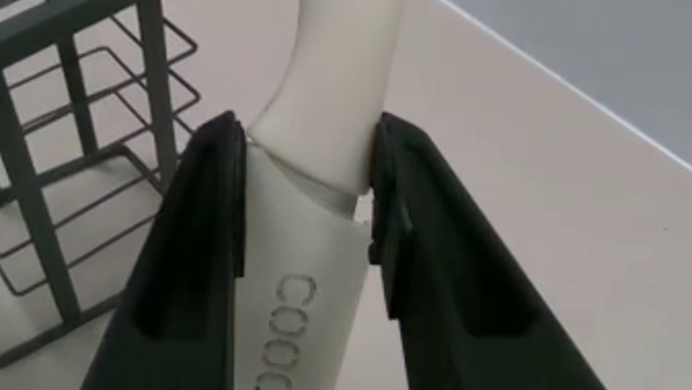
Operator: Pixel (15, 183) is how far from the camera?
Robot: I'd estimate 27.2 cm.
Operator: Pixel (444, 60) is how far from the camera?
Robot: I'd estimate 58.7 cm.
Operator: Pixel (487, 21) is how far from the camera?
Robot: I'd estimate 63.5 cm.
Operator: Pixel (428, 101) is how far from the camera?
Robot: I'd estimate 54.7 cm.
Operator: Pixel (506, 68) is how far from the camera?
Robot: I'd estimate 59.0 cm.
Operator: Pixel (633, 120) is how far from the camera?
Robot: I'd estimate 61.6 cm.
